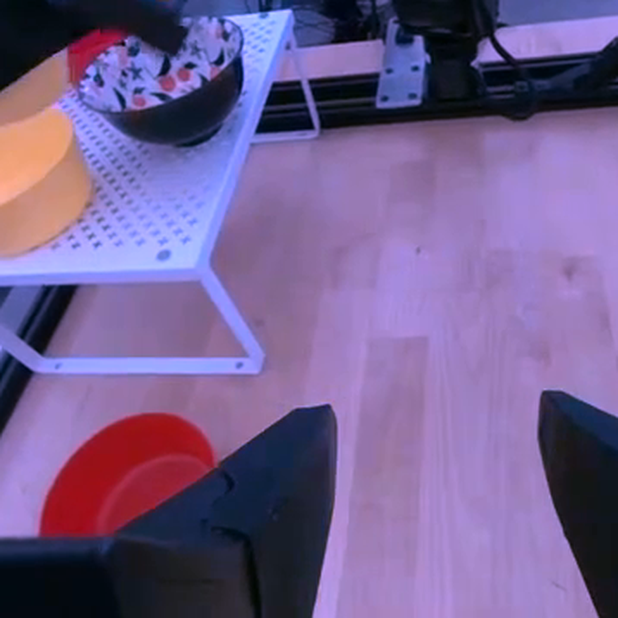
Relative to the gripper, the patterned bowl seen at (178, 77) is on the left.
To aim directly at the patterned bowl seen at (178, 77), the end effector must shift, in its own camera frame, up.
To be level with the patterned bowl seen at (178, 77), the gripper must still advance 35.0 cm.
